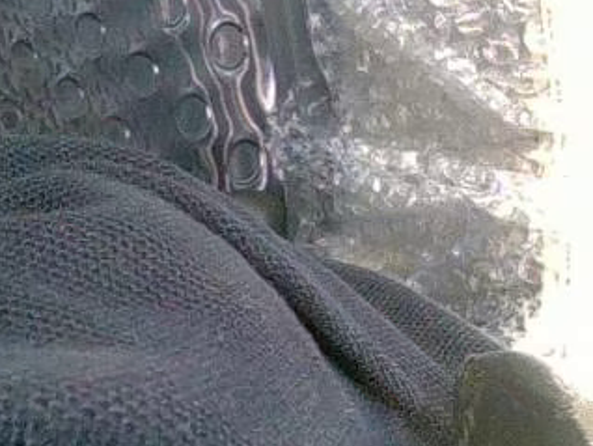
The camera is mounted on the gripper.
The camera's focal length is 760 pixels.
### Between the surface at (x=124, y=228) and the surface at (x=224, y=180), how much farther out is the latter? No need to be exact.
approximately 9 in

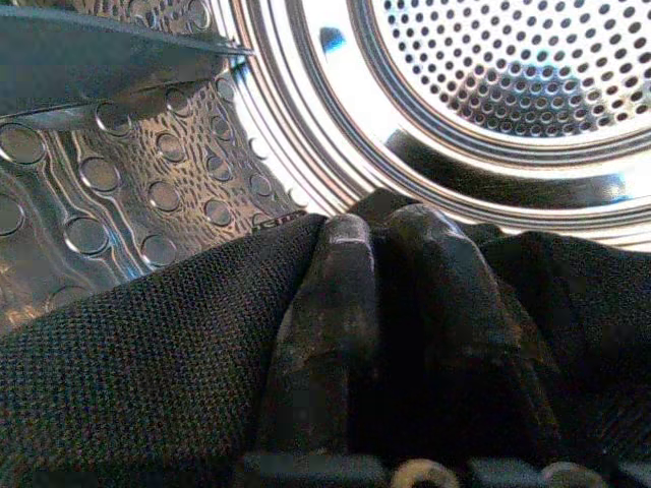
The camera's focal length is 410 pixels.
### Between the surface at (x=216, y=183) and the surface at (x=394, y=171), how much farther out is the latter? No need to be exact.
approximately 3 in

